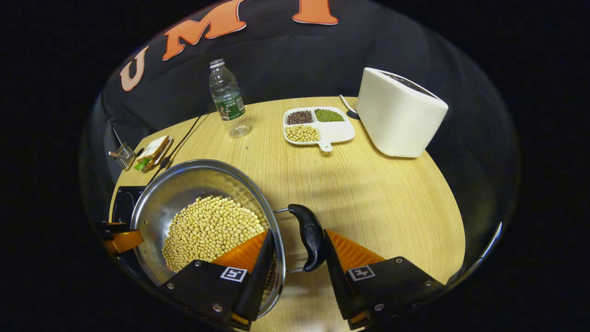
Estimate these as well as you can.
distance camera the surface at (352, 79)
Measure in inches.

16.9 inches

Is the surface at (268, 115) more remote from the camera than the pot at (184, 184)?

Yep

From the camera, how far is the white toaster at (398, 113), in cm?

18.1 centimetres

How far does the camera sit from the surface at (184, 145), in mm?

349 millimetres

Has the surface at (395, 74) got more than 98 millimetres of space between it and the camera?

Yep

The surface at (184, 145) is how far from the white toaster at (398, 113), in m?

0.538 metres

